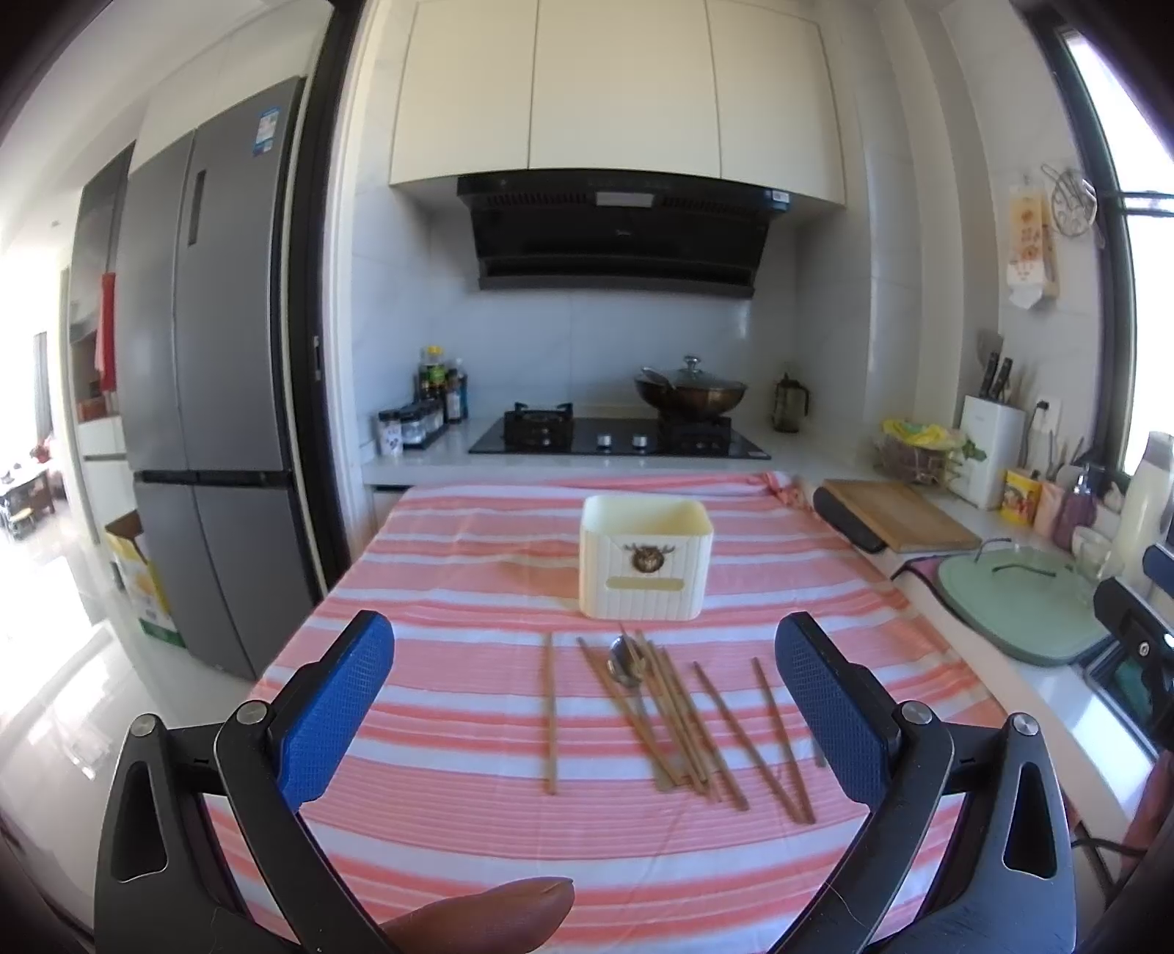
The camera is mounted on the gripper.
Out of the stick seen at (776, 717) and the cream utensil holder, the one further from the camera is the cream utensil holder.
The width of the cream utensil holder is 15.4cm.
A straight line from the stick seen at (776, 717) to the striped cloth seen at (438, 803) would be 32.9cm long.
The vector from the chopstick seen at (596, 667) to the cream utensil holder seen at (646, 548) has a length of 14.7cm.
